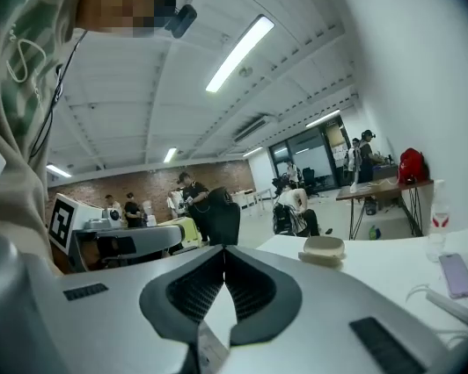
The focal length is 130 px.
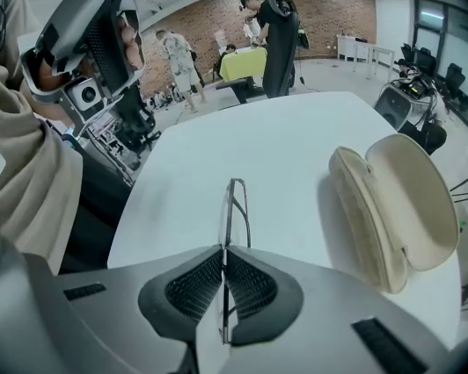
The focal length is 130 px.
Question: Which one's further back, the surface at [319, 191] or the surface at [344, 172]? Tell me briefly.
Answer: Probably the surface at [319, 191].

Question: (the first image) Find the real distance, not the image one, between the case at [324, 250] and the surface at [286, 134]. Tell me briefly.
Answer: Straight line: 17.4 feet.

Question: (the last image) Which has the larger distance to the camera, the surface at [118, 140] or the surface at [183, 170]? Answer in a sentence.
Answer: I think the surface at [118, 140].

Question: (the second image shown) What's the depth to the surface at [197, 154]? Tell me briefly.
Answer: 0.9 feet from the camera.

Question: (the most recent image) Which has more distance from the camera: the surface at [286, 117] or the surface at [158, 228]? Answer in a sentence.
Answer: That's the surface at [286, 117].

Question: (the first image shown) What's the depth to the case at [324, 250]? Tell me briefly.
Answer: Maybe 1.6 feet.

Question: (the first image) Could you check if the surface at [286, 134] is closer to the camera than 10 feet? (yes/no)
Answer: no

